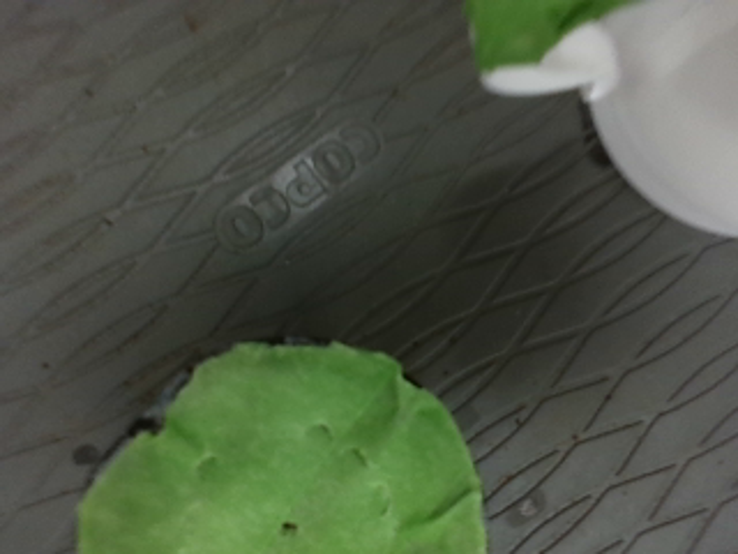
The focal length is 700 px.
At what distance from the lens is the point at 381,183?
0.136 m

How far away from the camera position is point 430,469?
92mm

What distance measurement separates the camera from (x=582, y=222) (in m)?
0.138

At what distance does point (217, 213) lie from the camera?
0.134m

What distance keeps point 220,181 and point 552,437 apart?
0.079m

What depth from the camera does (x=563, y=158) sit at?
0.139 metres

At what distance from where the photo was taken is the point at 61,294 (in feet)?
0.428

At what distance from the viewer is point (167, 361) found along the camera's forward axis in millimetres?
131

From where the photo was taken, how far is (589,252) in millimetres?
137

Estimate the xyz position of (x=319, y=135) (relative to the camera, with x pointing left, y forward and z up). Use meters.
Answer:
(0.012, 0.137, 0.027)

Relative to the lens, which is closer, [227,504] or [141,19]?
[227,504]

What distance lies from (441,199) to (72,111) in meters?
0.072

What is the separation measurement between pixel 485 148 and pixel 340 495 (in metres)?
0.074

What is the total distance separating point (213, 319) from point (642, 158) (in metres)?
0.084

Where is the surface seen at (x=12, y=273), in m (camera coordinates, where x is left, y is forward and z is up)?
(0.067, 0.130, 0.001)

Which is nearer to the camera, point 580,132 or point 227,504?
point 227,504

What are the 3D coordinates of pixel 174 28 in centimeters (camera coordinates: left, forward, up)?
(4.0, 13.7, 4.8)

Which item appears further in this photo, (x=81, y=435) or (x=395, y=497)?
(x=81, y=435)

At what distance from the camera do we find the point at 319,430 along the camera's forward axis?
0.095 m

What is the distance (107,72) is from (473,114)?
0.071 meters

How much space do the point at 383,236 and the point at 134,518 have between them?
6.7 cm
